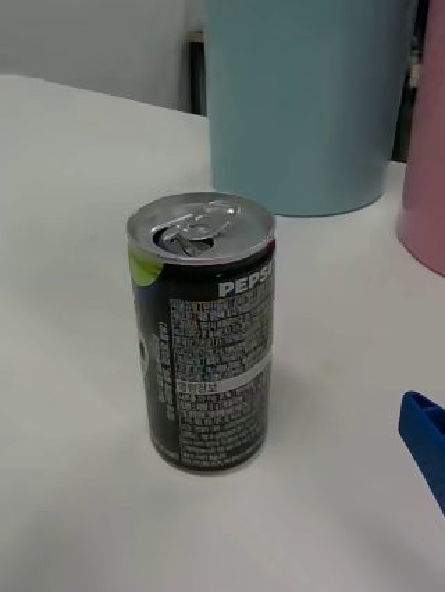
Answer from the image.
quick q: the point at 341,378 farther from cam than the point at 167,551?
Yes.
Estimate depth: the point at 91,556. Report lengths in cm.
~19.9 centimetres.
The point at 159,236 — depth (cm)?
~18.8 centimetres.
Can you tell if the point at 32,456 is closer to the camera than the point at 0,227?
Yes.
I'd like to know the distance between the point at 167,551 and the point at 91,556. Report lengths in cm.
~2.7 centimetres.
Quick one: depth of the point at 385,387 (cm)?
~27.0 centimetres.
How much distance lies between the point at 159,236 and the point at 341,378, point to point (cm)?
~13.2 centimetres.
